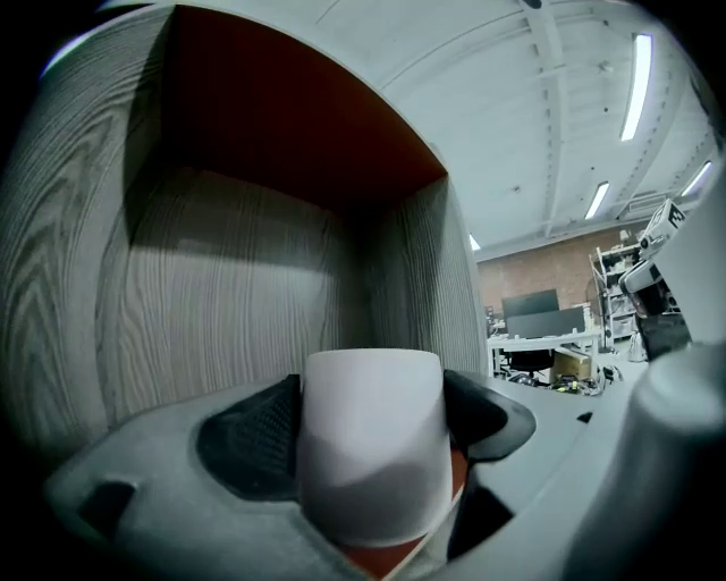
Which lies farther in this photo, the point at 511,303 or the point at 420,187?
the point at 511,303

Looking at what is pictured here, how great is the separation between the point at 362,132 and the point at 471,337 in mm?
193

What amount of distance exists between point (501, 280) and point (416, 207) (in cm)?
504.1

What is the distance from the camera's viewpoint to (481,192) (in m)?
2.197

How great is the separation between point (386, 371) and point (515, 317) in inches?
80.97

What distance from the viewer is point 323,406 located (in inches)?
2.96

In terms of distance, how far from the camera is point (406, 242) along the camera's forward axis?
0.186m

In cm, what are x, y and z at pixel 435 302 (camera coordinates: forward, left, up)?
(16.3, -6.6, -1.2)

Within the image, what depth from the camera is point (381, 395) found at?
0.072 metres

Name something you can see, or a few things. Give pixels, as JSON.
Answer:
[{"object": "white cup", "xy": [371, 437]}]

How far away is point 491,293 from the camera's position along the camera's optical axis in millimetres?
3989

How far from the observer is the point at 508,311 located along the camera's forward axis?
1577mm

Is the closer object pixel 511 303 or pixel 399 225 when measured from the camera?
pixel 399 225

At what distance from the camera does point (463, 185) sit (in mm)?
2085

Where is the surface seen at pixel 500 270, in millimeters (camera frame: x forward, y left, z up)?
(3876, -3516, 533)

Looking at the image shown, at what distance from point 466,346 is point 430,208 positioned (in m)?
0.143

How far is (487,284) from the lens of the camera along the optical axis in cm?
410.2

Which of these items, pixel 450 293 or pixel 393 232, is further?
pixel 393 232
